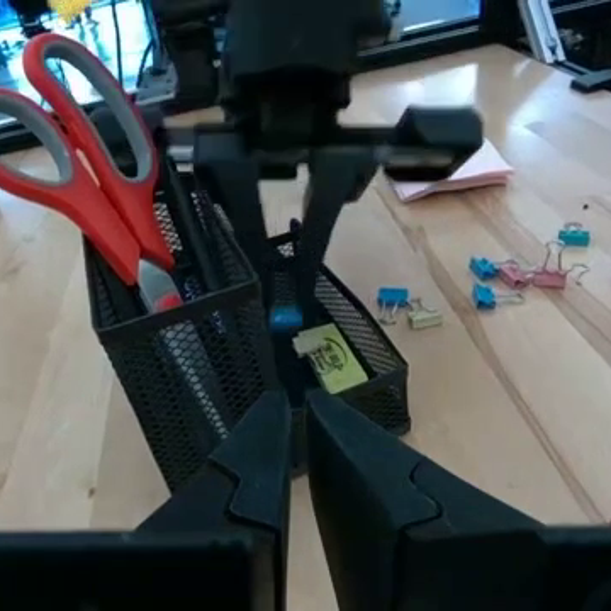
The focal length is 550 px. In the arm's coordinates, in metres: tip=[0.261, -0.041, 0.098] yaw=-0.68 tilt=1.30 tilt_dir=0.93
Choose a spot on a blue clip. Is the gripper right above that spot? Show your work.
Blue clip: at (282, 318)
Spot straight below the gripper: below the image
Gap right in the image ≈ -0.002 m
Gap up in the image ≈ 0.136 m
Image right, in the arm's axes = (cos(yaw), sin(yaw)) = (cos(-0.68), sin(-0.68)) = (0.778, -0.629)
Image up, in the arm's axes = (-sin(yaw), cos(yaw)) = (0.629, 0.778)
Move = gap right × image right + gap up × image up = -0.002 × (0.778, -0.629) + 0.136 × (0.629, 0.778) = (0.084, 0.107) m
New position = tip + move = (0.261, -0.041) + (0.084, 0.107) = (0.345, 0.066) m
Length of the move = √(0.084² + 0.107²) = 0.136 m
Lined up (within 0.02 m)? 0.136 ≥ 0.02, so no
